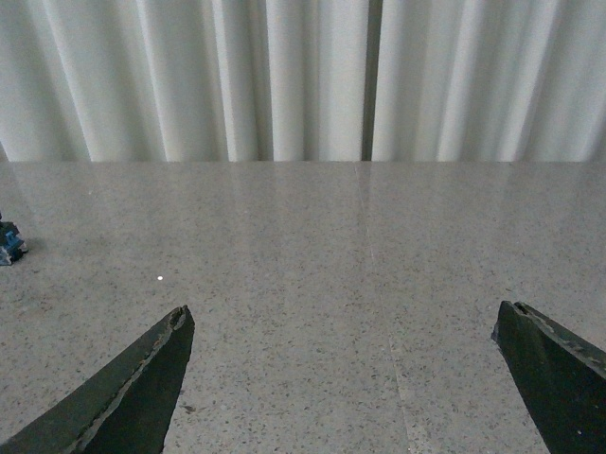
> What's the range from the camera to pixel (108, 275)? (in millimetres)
390 mm
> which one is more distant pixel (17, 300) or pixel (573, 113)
pixel (573, 113)
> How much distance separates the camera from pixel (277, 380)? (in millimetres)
279 mm
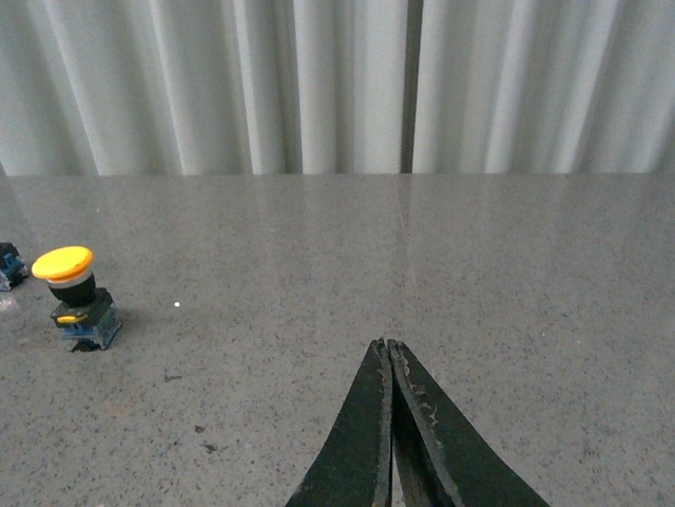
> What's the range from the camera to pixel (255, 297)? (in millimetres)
394 mm
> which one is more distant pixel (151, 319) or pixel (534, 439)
pixel (151, 319)
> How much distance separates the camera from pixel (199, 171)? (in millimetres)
709 mm
